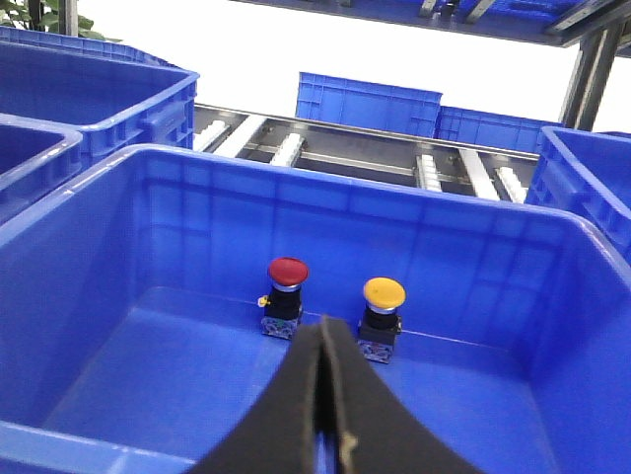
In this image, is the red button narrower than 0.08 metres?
Yes
